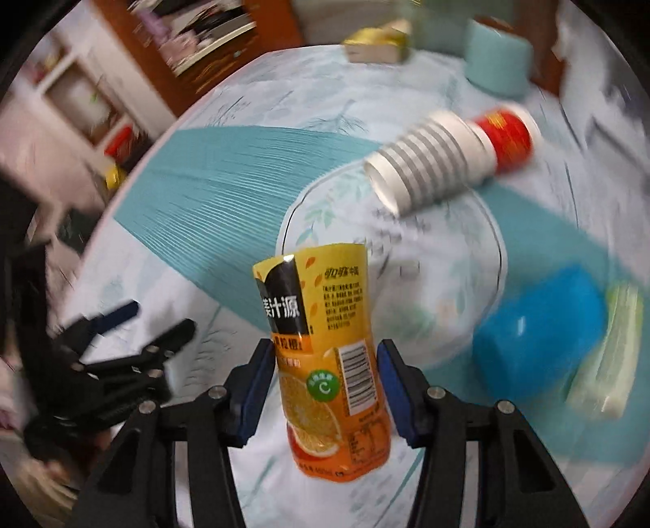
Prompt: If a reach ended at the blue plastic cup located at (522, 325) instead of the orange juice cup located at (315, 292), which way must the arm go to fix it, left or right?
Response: left

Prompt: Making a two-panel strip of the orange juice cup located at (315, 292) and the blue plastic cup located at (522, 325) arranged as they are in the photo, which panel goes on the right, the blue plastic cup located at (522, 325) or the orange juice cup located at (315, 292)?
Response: the blue plastic cup

